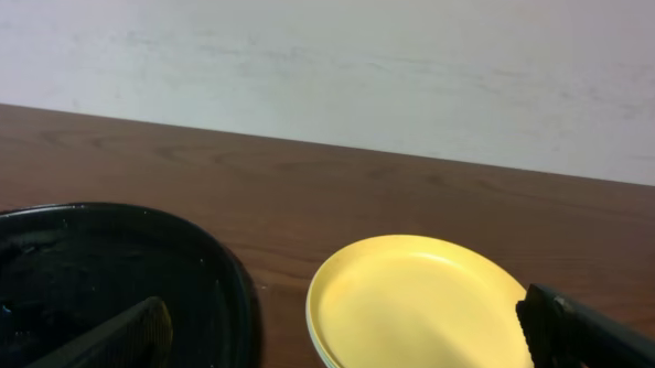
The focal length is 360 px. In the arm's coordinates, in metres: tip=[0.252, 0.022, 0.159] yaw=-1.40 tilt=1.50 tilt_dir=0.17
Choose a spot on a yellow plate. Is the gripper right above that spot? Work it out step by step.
Yellow plate: pixel (420, 312)
Where the gripper would land: below the image
Gap right in the image ≈ 0.085 m
Gap up in the image ≈ 0.154 m
Image right, in the arm's axes = (cos(yaw), sin(yaw)) = (cos(-1.40), sin(-1.40)) = (0.170, -0.985)
Image up, in the arm's axes = (-sin(yaw), cos(yaw)) = (0.985, 0.170)
Move = gap right × image right + gap up × image up = 0.085 × (0.170, -0.985) + 0.154 × (0.985, 0.170) = (0.166, -0.058) m
Target = tip + move = (0.252, 0.022) + (0.166, -0.058) = (0.418, -0.036) m
Length of the move = √(0.166² + (-0.058)²) = 0.176 m
Lined up (within 0.02 m)? 0.176 ≥ 0.02, so no
